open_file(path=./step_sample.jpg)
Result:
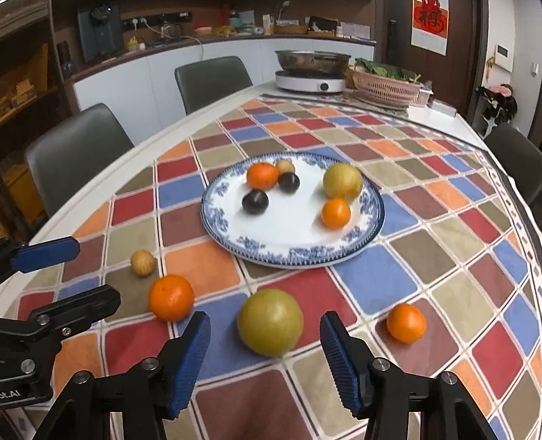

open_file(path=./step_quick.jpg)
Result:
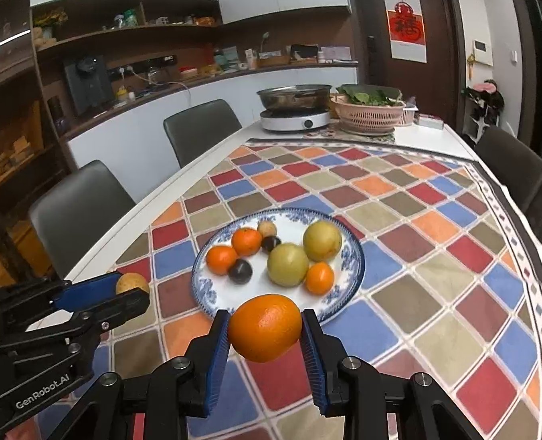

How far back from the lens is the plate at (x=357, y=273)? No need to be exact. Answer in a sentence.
The distance between the camera and the plate at (x=357, y=273) comes out to 10 inches.
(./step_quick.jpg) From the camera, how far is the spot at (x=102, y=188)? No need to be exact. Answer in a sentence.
The spot at (x=102, y=188) lies at roughly 29 inches from the camera.
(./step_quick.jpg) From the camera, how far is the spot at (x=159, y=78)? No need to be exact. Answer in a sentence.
From the lens, the spot at (x=159, y=78) is about 54 inches away.
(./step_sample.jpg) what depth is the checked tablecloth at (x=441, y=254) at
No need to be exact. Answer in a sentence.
The photo places the checked tablecloth at (x=441, y=254) at a depth of 9 inches.
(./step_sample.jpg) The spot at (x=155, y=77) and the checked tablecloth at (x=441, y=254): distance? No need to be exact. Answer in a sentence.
The segment joining the spot at (x=155, y=77) and the checked tablecloth at (x=441, y=254) has a length of 49 inches.
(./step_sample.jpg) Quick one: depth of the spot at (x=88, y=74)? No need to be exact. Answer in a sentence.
The distance between the camera and the spot at (x=88, y=74) comes out to 25 inches.
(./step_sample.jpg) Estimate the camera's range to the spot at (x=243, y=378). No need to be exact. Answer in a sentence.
Measured from the camera, the spot at (x=243, y=378) is 6 inches away.
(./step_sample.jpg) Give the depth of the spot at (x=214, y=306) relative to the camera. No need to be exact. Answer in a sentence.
From the lens, the spot at (x=214, y=306) is about 8 inches away.
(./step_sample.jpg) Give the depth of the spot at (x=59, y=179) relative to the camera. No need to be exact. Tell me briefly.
The spot at (x=59, y=179) sits 23 inches from the camera.
